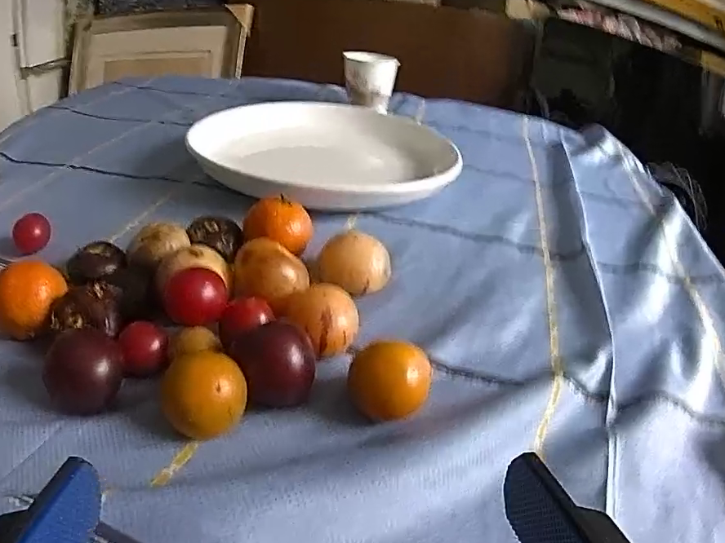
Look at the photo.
**A list sorted from nearest to farthest from the camera puts the orange fruit @ (390,380) before the paper cup. Is that order wrong or correct?**
correct

**If this photo were turned upside down, which would then appear higher in it: the orange fruit @ (390,380) or the paper cup?**
the orange fruit

**If you pan a magnifier downward starting at the photo's top edge, which of the paper cup or the orange fruit @ (390,380) does it pass over first?**
the paper cup

**If they were matching objects, which would take up fewer pixels in this wrist-camera shot, the paper cup or the orange fruit @ (390,380)?**
the paper cup

